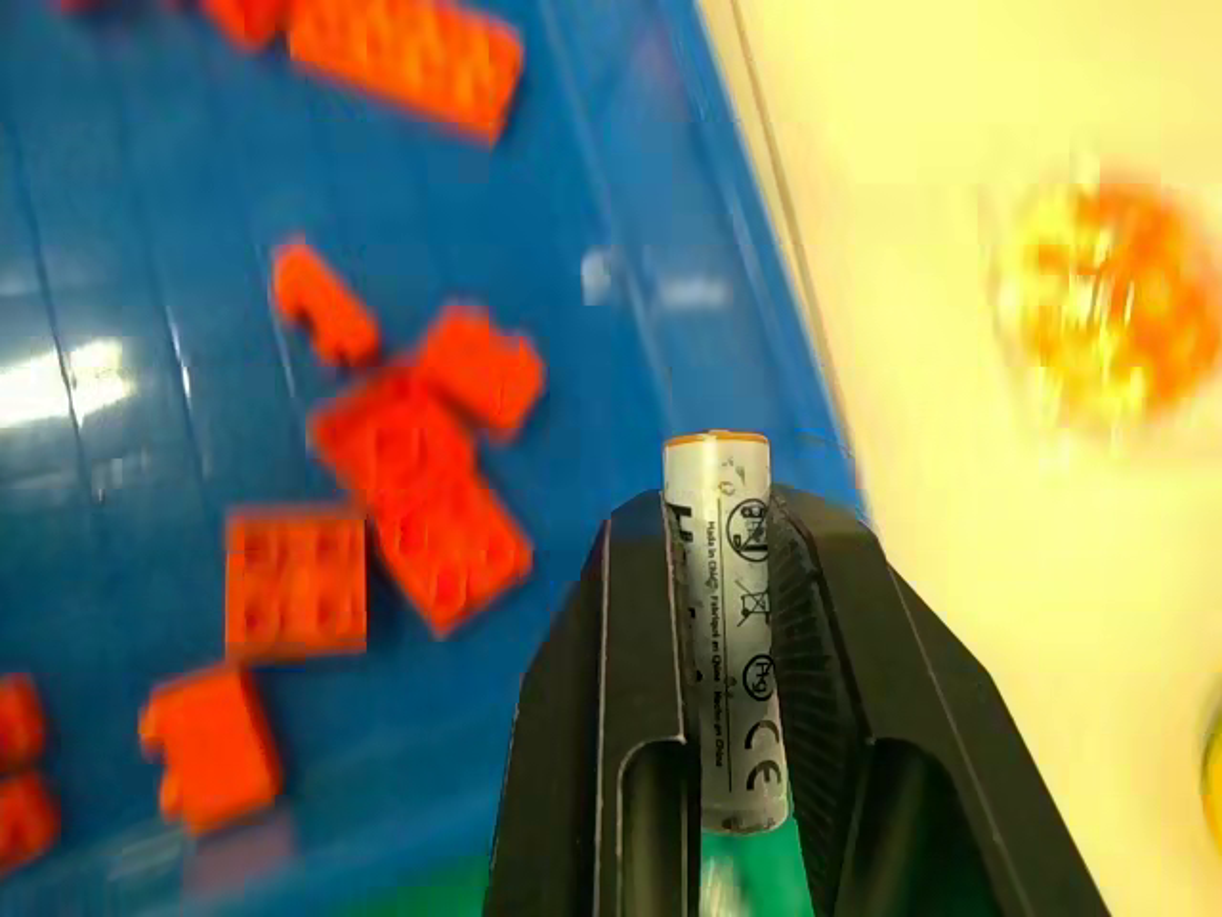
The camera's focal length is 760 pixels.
<question>in the picture, is the orange brick seen at (201, 721) down or up relative to the battery?</question>
<answer>down</answer>
<question>quick one: does the battery move right or left to get to the orange brick seen at (201, 721)?</question>
<answer>left</answer>
<question>i need to know: does the battery go farther from the camera or closer to the camera when it's moved to the orange brick seen at (201, 721)?</question>
<answer>farther</answer>
